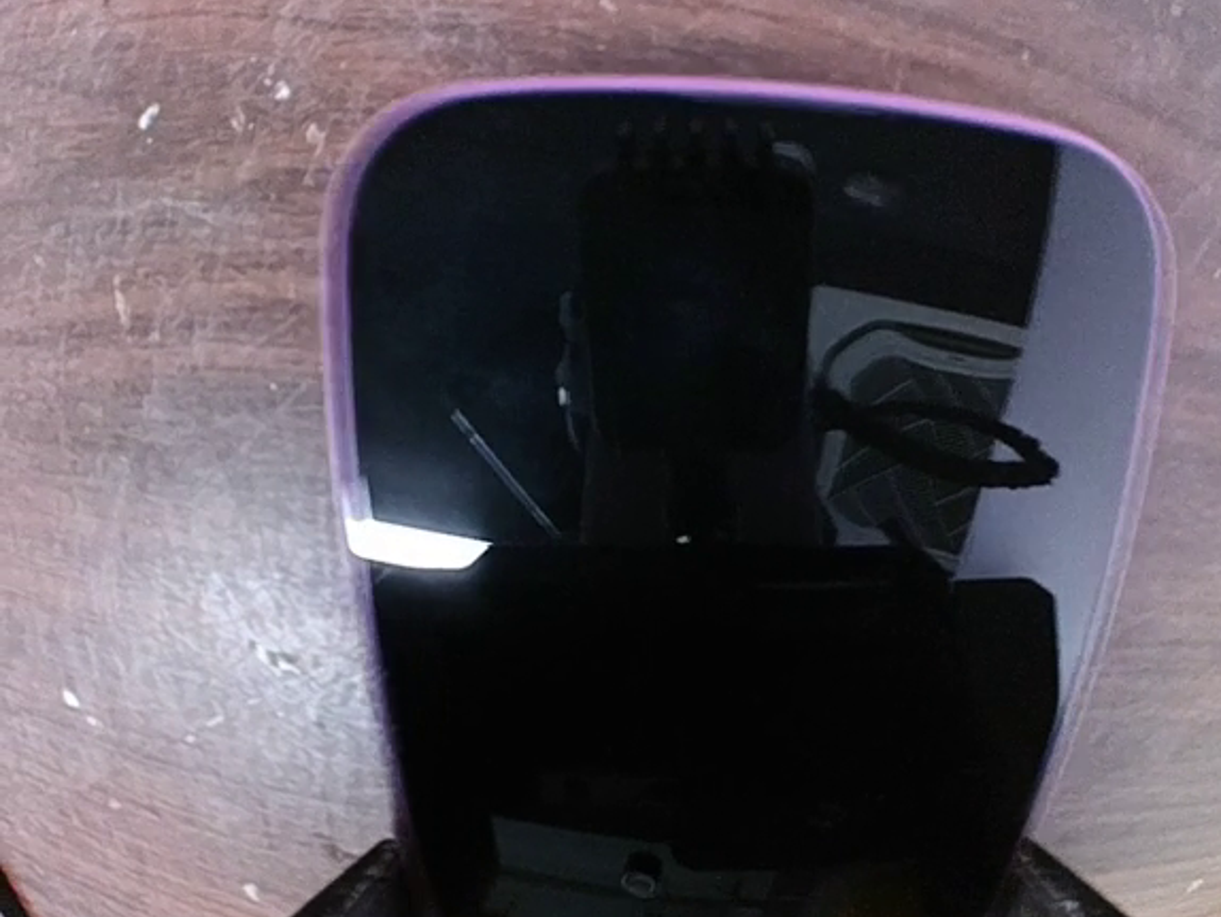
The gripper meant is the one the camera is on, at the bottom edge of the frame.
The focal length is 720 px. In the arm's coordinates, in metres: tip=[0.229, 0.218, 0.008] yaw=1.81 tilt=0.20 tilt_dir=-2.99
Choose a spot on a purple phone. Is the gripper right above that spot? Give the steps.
Purple phone: pixel (745, 394)
Going straight down, the gripper lands at: (702, 883)
Gap right in the picture ≈ 0.005 m
Gap up in the picture ≈ 0.067 m
Picture right, in the arm's axes = (cos(yaw), sin(yaw)) = (cos(1.81), sin(1.81)) = (-0.237, 0.972)
Picture up, in the arm's axes = (-sin(yaw), cos(yaw)) = (-0.972, -0.237)
Move = gap right · picture right + gap up · picture up = 0.005 · (-0.237, 0.972) + 0.067 · (-0.972, -0.237) = (-0.066, -0.011) m
Goal = tip + move = (0.229, 0.218) + (-0.066, -0.011) = (0.163, 0.207) m
Distance to move = √((-0.066)² + (-0.011)²) = 0.067 m
Lined up (within 0.02 m)? 0.067 ≥ 0.02, so no
